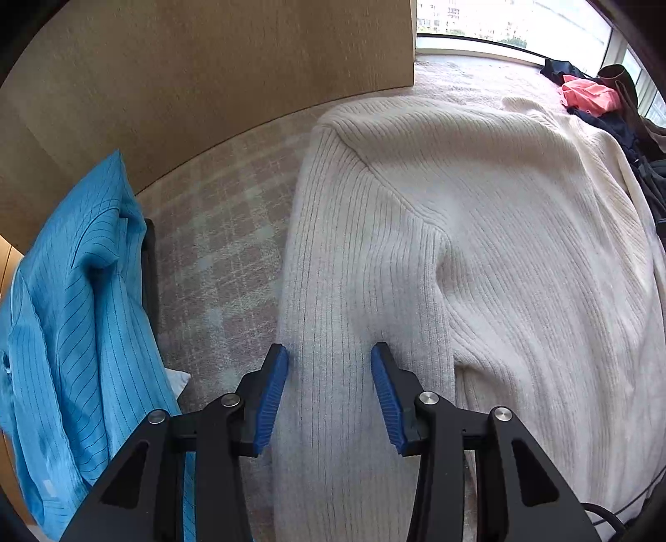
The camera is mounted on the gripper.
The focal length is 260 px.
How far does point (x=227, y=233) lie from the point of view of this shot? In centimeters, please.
16.2
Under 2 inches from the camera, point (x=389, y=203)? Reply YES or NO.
NO
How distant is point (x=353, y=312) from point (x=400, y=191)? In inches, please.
3.1
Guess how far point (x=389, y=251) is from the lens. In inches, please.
4.9
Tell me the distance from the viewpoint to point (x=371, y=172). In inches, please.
5.9
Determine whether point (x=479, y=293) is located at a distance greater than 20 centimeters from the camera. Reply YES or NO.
NO
